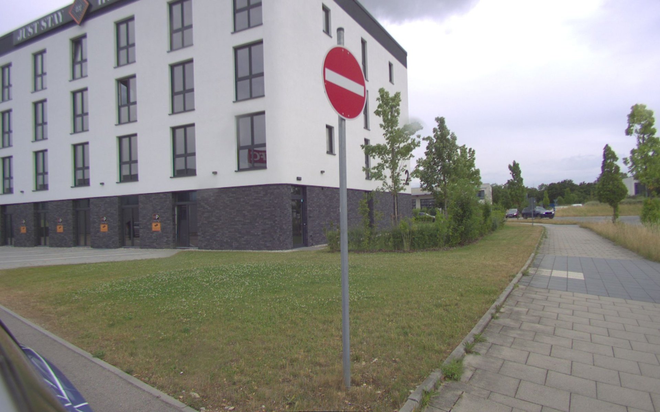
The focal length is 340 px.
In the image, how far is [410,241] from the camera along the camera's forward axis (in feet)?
39.9

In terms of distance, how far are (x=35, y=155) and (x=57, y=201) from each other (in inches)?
164

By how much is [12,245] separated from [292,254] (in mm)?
22962

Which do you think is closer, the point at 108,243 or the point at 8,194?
the point at 108,243

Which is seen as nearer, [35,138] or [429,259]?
[429,259]

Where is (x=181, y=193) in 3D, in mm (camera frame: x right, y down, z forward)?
(-7308, -573, 17446)

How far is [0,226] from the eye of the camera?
79.0 ft

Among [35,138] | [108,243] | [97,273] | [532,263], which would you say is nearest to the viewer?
[532,263]

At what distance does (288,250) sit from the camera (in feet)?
49.7

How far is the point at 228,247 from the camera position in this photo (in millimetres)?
15996

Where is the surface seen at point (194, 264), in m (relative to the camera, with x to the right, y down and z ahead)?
(-4.35, 1.94, 11.38)

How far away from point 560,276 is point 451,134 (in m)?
13.5

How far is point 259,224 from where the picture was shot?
50.2 feet

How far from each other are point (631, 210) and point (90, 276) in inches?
2186

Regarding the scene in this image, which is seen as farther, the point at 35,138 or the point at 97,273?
the point at 35,138

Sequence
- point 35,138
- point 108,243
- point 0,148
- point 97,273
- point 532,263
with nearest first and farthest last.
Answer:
1. point 532,263
2. point 97,273
3. point 108,243
4. point 35,138
5. point 0,148

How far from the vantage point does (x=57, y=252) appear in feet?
62.7

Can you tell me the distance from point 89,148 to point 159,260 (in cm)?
1178

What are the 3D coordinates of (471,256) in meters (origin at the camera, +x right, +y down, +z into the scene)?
(4.40, 1.50, 10.30)

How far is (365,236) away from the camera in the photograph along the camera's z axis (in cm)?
1256

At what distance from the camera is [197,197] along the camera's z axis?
55.2ft

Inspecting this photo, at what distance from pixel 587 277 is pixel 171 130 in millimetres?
17843

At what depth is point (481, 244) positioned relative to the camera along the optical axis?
14.1 m
